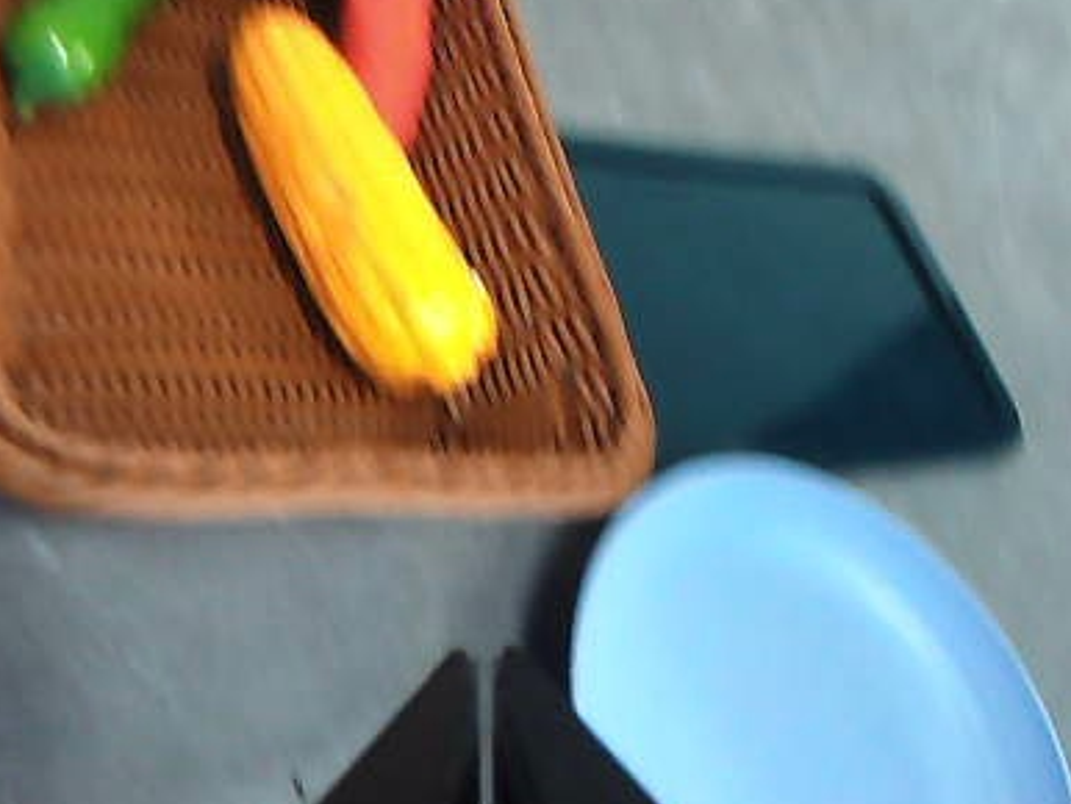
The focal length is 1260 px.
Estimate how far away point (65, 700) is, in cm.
30.7
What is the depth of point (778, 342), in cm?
52.2
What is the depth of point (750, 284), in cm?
53.3
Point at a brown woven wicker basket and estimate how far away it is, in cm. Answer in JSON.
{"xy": [123, 353], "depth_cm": 35.4}
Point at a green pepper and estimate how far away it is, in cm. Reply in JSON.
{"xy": [67, 40], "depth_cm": 36.4}
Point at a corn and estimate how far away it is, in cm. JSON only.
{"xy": [406, 309], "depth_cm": 36.0}
